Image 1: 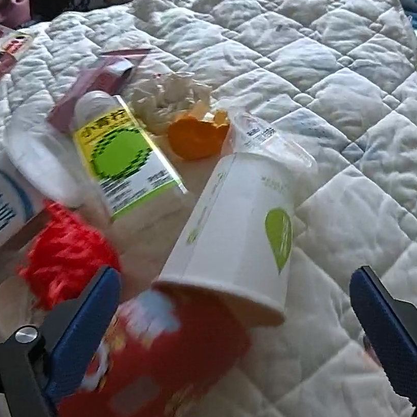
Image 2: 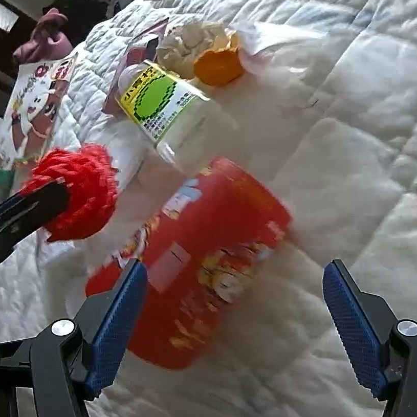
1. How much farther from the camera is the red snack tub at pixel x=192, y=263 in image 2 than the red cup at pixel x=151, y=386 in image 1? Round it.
0.03 m
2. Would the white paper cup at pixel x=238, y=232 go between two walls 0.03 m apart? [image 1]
no
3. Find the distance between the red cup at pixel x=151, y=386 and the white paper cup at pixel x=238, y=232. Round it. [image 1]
about 0.08 m
